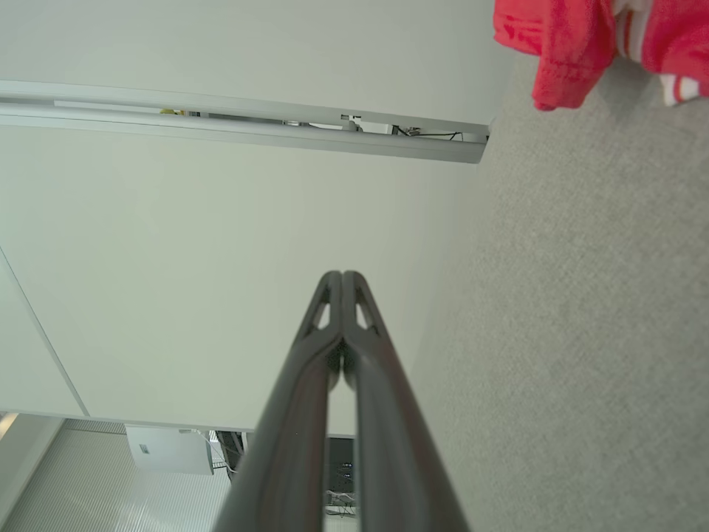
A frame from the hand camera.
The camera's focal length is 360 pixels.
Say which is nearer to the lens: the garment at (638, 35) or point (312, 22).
The closer one is the garment at (638, 35).
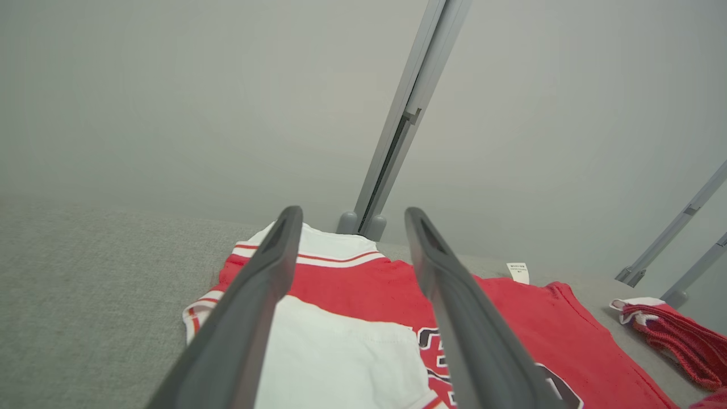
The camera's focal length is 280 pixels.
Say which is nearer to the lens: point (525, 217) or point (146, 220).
The closer one is point (146, 220).
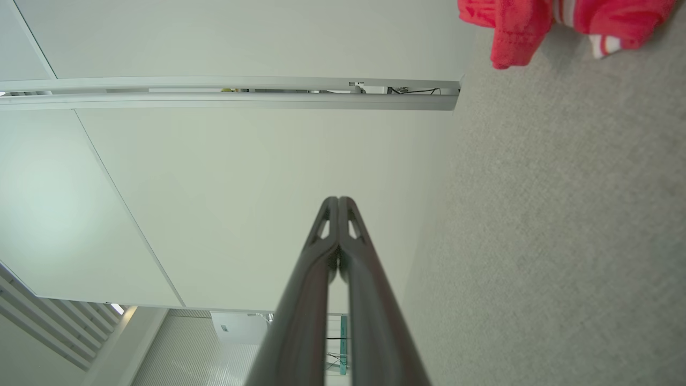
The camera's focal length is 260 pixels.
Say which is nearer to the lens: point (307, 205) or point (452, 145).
The closer one is point (452, 145).
